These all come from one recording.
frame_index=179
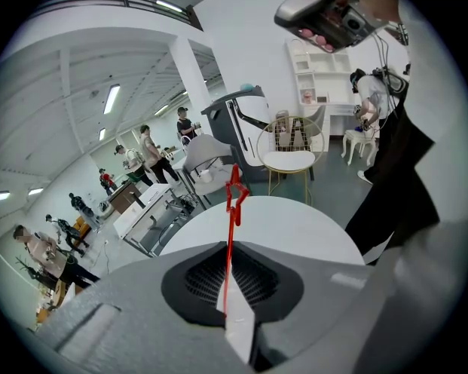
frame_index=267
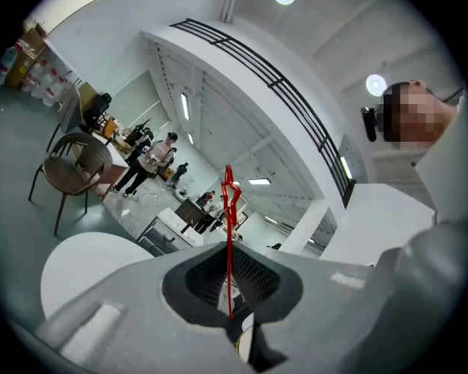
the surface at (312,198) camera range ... 2.6 metres.
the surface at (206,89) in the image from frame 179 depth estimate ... 1.4 metres.
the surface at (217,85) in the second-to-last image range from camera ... 3.6 metres.
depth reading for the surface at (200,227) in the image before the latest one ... 0.3 metres.
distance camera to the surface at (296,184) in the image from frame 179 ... 1.3 metres.
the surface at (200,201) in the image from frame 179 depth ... 1.0 metres.
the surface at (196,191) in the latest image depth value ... 4.9 metres.
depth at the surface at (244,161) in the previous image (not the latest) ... 1.4 metres.
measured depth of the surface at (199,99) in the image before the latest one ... 1.4 metres.
